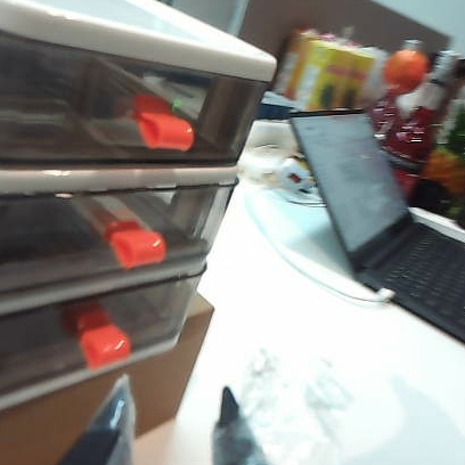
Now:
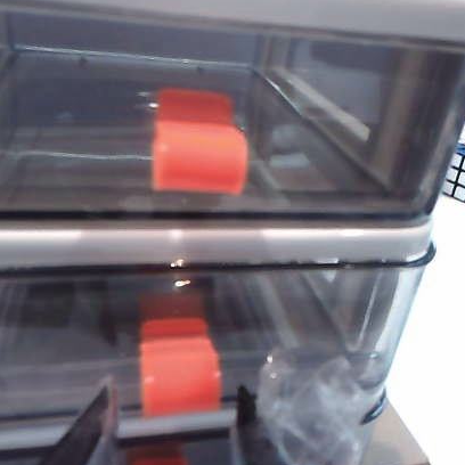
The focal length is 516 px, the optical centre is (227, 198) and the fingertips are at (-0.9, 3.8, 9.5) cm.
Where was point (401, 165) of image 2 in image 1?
[221, 135]
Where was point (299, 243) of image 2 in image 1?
[188, 175]
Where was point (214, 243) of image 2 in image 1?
[152, 176]
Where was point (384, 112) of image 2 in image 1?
[207, 107]
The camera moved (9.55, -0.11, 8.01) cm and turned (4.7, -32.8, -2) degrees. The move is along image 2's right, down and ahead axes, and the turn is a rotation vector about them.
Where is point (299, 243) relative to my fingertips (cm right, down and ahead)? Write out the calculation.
Same point in image 1: (188, 175)
Lens distortion: small
With the camera's turn undone = (188, 175) rotated by (-4.7, 32.8, 2) degrees = (507, 223)
Parallax in x = 507 - 299 = 208 px
Pixels from centre = 507 - 227 = 280 px
Depth = (focal length * move right - pixels from centre * move ahead) / parallax = (516 * 9.55 - 280 * 8.01) / 208 = (4927.8 - 2242.8) / 208 = 2685 / 208 = 12.9 cm
Right of the camera = (x - centre x) * depth / focal length = (299 - 227) * 12.9 / 516 = 1.8 cm
Down from the camera = (y - centre y) * depth / focal length = (243 - 198) * 12.9 / 516 = 1.1 cm
From the fingertips = (right, down, depth) - fingertips = (1.8, 1.1, 12.9) - (-0.9, 3.8, 9.5) = (2.7, -2.7, 3.4) cm
If I closed now, would that point be between the fingertips? no
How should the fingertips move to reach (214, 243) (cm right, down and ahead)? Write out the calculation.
Same point in image 1: (152, 176)
Lens distortion: small
With the camera's turn undone = (152, 176) rotated by (-4.7, 32.8, 2) degrees = (463, 222)
Parallax in x = 463 - 214 = 249 px
Pixels from centre = 463 - 227 = 236 px
Depth = (focal length * move right - pixels from centre * move ahead) / parallax = (516 * 9.55 - 236 * 8.01) / 249 = (4927.8 - 1890.36) / 249 = 3037.44 / 249 = 12.2 cm
Right of the camera = (x - centre x) * depth / focal length = (214 - 227) * 12.2 / 516 = -0.3 cm
Down from the camera = (y - centre y) * depth / focal length = (243 - 198) * 12.2 / 516 = 1.1 cm
From the fingertips = (right, down, depth) - fingertips = (-0.3, 1.1, 12.2) - (-0.9, 3.8, 9.5) = (0.6, -2.7, 2.7) cm
If I closed now, would that point be between the fingertips? no
